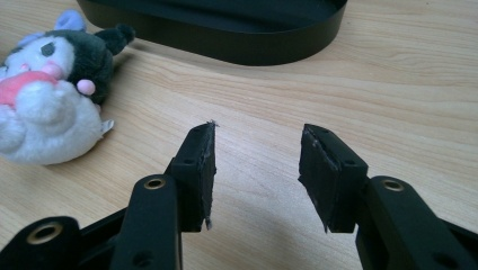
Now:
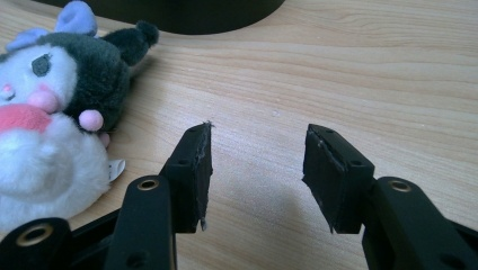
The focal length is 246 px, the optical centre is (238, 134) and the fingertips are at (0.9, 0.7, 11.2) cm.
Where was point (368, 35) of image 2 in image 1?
[419, 73]
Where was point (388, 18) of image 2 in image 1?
[438, 58]
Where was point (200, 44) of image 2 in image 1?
[258, 75]
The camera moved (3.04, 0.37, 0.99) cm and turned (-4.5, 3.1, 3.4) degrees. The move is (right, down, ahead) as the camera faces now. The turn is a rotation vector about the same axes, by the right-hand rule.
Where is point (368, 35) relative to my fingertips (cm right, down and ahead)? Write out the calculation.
Match in image 1: (419, 73)
Lens distortion: small
With the camera's turn undone = (419, 73) rotated by (4.5, -3.1, -3.4) degrees = (399, 45)
Disparity in x = 399 − 368 = 31 px
Pixels from centre = 399 − 238 = 161 px
Depth = (focal length × move right − pixels from centre × move ahead) / disparity = (246 × 3.04 − 161 × 0.99) / 31 = (747.84 − 159.39) / 31 = 588.45 / 31 = 19.0 cm
Right of the camera ≈ 10.1 cm
Down from the camera ≈ -7.8 cm
Offset = (right, down, depth) − fingertips = (10.1, -7.8, 19.0) − (0.9, 0.7, 11.2) = (9.2, -8.5, 7.8) cm
If I closed now, would that point be between the fingertips? no
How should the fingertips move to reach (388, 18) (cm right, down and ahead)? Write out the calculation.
Match in image 1: (438, 58)
Lens distortion: small
With the camera's turn undone = (438, 58) rotated by (4.5, -3.1, -3.4) degrees = (417, 29)
Disparity in x = 417 − 388 = 29 px
Pixels from centre = 417 − 238 = 179 px
Depth = (focal length × move right − pixels from centre × move ahead) / disparity = (246 × 3.04 − 179 × 0.99) / 29 = (747.84 − 177.21) / 29 = 570.63 / 29 = 19.7 cm
Right of the camera = (x − centre x) × depth / focal length = (388 − 238) × 19.7 / 246 = 12.0 cm
Down from the camera = (y − centre y) × depth / focal length = (18 − 134) × 19.7 / 246 = -9.3 cm
Offset = (right, down, depth) − fingertips = (12.0, -9.3, 19.7) − (0.9, 0.7, 11.2) = (11.1, -10.0, 8.5) cm
If I closed now, would that point be between the fingertips? no
